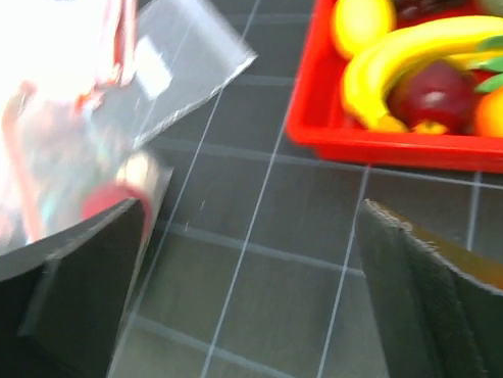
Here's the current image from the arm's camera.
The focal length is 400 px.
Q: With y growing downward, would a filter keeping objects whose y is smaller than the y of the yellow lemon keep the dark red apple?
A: no
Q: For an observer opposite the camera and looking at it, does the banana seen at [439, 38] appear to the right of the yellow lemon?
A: no
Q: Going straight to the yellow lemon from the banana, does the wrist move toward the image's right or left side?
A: left
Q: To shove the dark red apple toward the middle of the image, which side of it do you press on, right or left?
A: right
